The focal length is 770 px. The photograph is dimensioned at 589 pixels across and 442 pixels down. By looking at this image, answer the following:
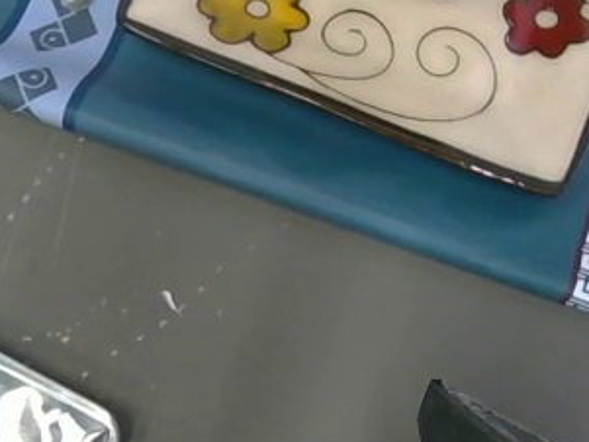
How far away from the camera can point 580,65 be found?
35.5cm

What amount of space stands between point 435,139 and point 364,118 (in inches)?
1.25

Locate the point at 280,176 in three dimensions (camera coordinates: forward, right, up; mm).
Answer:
(343, -7, 19)

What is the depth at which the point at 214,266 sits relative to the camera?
34.1 centimetres

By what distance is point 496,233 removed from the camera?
0.34m

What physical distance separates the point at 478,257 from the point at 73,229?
17.9 centimetres

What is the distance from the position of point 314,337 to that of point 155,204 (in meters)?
0.09

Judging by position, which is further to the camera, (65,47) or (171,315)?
(65,47)

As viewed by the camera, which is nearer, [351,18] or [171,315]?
[171,315]

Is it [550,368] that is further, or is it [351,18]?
[351,18]

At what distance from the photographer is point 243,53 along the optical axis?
1.148ft

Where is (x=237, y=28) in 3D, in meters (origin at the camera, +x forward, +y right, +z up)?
(0.354, -0.026, 0.086)

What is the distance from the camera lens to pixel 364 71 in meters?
0.35

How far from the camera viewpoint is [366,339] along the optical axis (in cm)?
33.6

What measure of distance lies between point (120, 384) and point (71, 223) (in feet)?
0.25

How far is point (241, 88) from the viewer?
1.175 feet

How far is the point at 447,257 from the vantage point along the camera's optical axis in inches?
13.41

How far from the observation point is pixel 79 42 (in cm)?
36.3

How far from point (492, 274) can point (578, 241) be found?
40 millimetres

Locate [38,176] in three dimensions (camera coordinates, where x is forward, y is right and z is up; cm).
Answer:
(34.8, -11.9, 2.0)

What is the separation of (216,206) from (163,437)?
0.10 m
